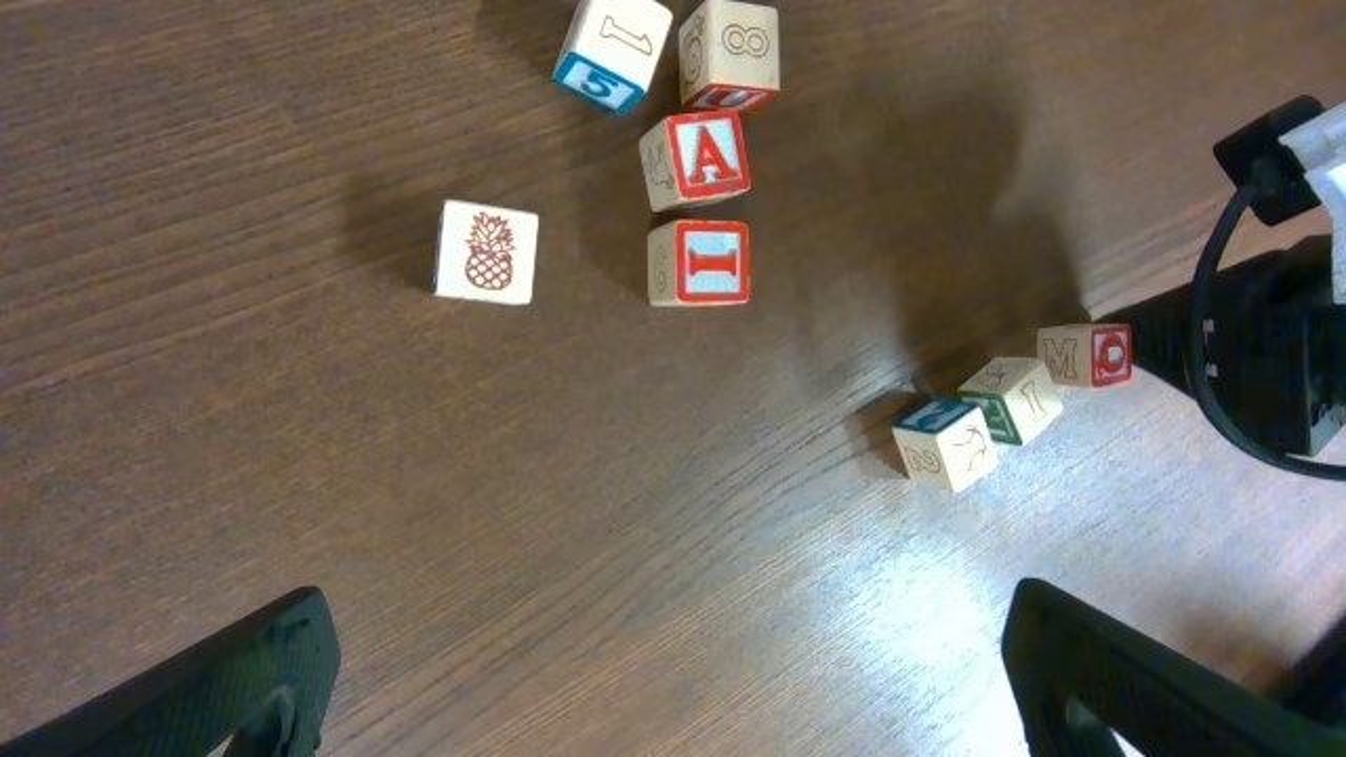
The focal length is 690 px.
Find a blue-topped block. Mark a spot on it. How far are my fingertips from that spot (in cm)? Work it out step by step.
Where the fingertips would meet: at (667, 621), depth ~ 9.5 cm
Blue-topped block: at (581, 74), depth ~ 24.7 cm
Ahead = object depth - fingertip depth = 24.7 - 9.5 = 15.2 cm
Right of the fingertips ~ -3.3 cm
Down from the fingertips ~ -14.5 cm
Total distance = sqrt(ahead**2 + right**2 + down**2) = sqrt(15.2**2 + (-3.3)**2 + (-14.5)**2) = 21.3 cm
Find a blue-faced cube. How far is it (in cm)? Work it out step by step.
Pixel: (941, 434)
Opposite edges: (930, 403), (962, 488)
Apparent size = sqrt((962 - 930)**2 + (488 - 403)**2) = 91 px
Physical size ~ 4.1 cm
Depth = focal length * physical size / apparent size = 690 * 4.1 / 91 = 31.1 cm
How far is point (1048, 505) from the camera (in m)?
0.368
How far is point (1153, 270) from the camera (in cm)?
39.0
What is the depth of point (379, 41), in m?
0.237
